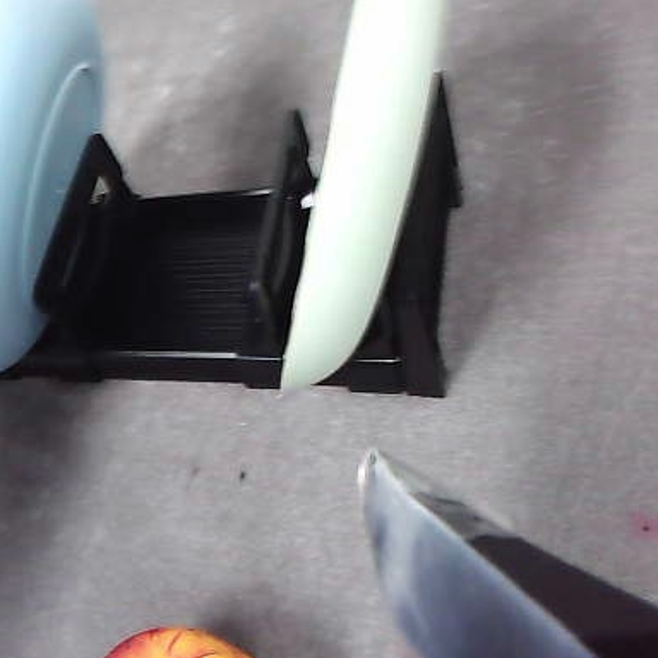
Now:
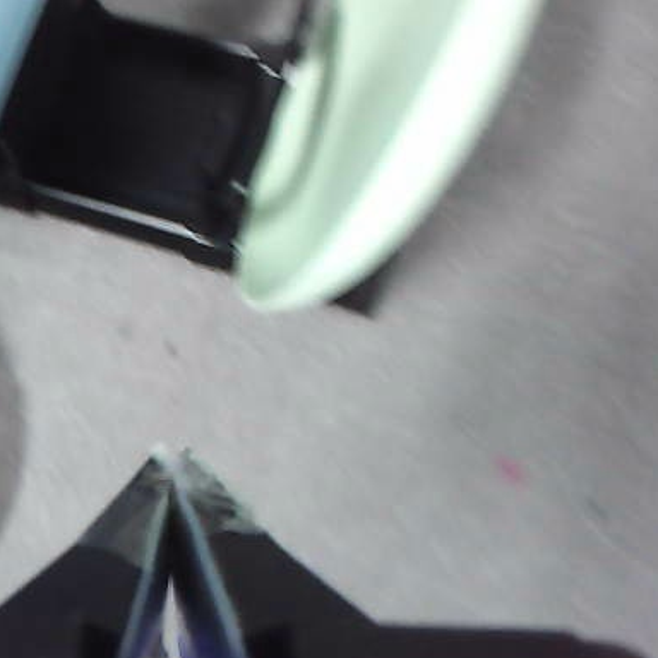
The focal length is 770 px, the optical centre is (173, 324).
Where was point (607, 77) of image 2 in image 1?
[630, 116]
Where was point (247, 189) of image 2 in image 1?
[287, 305]
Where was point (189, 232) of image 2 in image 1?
[235, 354]
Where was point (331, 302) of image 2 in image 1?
[398, 391]
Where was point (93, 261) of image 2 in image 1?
[156, 409]
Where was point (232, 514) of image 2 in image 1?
on the gripper
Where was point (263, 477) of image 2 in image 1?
[363, 592]
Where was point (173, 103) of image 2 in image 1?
[210, 254]
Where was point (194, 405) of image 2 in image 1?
[274, 528]
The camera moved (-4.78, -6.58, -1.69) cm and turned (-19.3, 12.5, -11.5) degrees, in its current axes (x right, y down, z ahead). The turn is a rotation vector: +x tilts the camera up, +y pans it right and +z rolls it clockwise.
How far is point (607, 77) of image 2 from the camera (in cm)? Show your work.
Match in image 1: (630, 116)
Lens distortion: small
With the camera's turn undone = (630, 116) rotated by (19.3, -12.5, 11.5) degrees = (527, -70)
Shift in y = -70 - 77 = -147 px
Pixels from centre = -70 - 324 = -394 px
Depth = (focal length × move down - pixels from centre × move ahead) / shift = (770 × (-6.58) - (-394) × (-1.69)) / (-147) = (-5066.6 - 665.86) / (-147) = -5732.46 / (-147) = 39.0 cm
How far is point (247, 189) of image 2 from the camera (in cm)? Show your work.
Match in image 1: (287, 305)
Lens distortion: small
With the camera's turn undone = (287, 305) rotated by (19.3, -12.5, 11.5) degrees = (148, 43)
Shift in y = 43 - 189 = -146 px
Pixels from centre = 43 - 324 = -281 px
Depth = (focal length × move down - pixels from centre × move ahead) / shift = (770 × (-6.58) - (-281) × (-1.69)) / (-146) = (-5066.6 - 474.89) / (-146) = -5541.49 / (-146) = 38.0 cm
